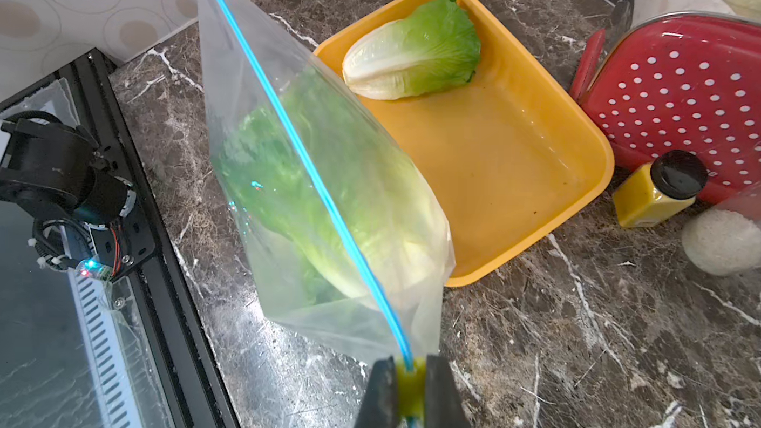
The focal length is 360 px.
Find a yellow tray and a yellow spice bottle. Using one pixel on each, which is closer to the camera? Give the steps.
Yellow tray: pixel (503, 144), depth ≈ 47.5 cm
Yellow spice bottle: pixel (665, 184), depth ≈ 33.7 cm
Comparison: 33.7 < 47.5
Closer: yellow spice bottle
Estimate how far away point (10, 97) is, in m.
0.61
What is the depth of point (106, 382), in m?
0.42
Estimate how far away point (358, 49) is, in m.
0.47
